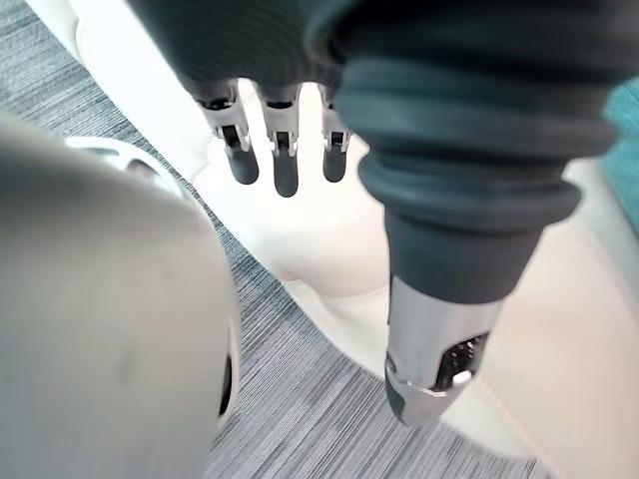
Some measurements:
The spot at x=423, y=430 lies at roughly 0.727 m from the camera.
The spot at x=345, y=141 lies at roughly 0.139 m from the camera.
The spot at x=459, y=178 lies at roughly 0.048 m from the camera.
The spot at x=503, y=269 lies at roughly 0.055 m from the camera.
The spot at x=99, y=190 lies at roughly 0.117 m from the camera.
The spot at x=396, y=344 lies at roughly 0.074 m from the camera.
